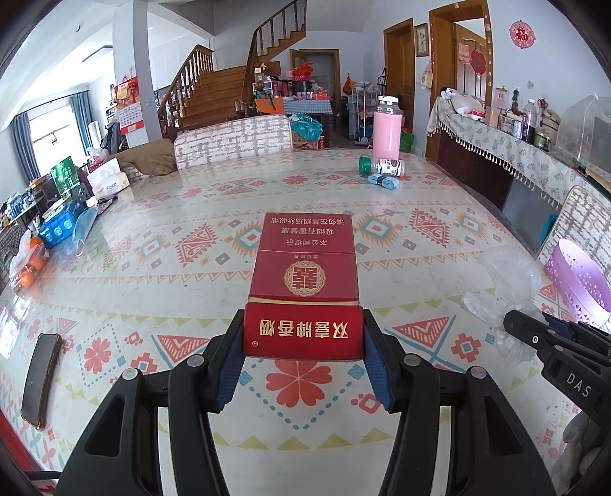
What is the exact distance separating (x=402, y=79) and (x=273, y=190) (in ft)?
12.814

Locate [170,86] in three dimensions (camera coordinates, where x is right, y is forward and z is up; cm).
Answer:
(-210.6, 252.8, 262.7)

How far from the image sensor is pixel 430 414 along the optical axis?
0.047 metres

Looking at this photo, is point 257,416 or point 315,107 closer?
point 257,416

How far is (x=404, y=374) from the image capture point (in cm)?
6.9

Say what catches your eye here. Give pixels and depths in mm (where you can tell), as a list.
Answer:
- long red carton [303,267]: 122 mm
- blue roll [383,180]: 447 mm
- bag [503,282]: 232 mm
- pink bottle [386,131]: 477 mm
- black phone [39,377]

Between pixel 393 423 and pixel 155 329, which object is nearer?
pixel 393 423

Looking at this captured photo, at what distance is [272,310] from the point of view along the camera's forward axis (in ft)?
0.349

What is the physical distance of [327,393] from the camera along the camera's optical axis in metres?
0.167

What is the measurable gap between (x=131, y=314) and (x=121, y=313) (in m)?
0.021

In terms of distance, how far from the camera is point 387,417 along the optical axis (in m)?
0.144

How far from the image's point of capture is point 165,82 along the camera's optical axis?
11.433 feet

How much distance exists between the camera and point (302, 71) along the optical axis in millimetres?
2467

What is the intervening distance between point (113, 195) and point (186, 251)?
23.90 inches

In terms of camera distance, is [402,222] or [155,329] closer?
[155,329]

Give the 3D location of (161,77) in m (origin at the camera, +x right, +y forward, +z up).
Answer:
(-3.162, 3.355, 3.916)

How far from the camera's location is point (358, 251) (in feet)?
0.990

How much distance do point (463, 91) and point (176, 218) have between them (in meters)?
3.170
